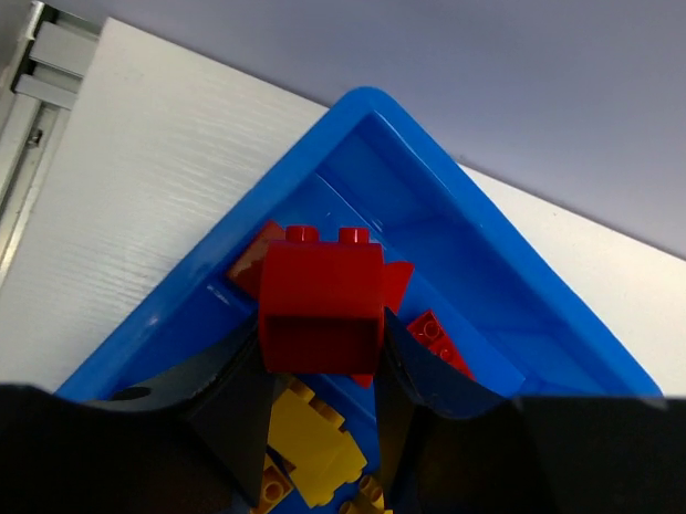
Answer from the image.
Distance of the red brick located at [320, 303] from the lens in millimetres?
Roughly 116 millimetres
closer to camera: pixel [523, 290] or pixel [272, 349]?
Pixel [272, 349]
Do you think pixel [377, 353] or pixel [513, 187] is closer to the camera?
Pixel [377, 353]
What's the distance to pixel [191, 233] from the camera position in millimetres?
Roughly 214 millimetres
